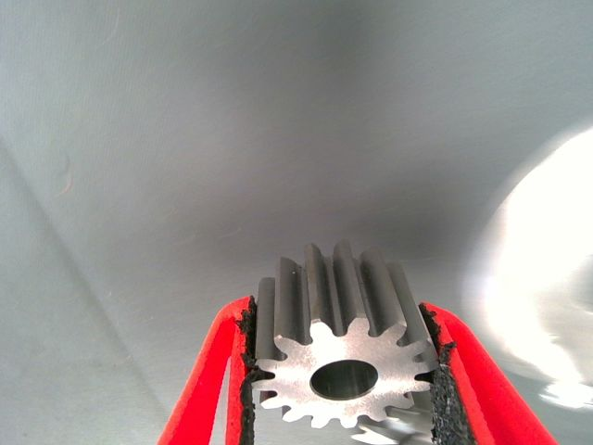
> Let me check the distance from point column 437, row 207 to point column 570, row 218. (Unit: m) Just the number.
0.048
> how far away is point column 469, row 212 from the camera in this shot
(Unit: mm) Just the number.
132
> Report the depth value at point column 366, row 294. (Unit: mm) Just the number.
82
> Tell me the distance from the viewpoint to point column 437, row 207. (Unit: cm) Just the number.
13.2
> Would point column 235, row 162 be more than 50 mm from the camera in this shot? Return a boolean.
True
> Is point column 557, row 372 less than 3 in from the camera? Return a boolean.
False
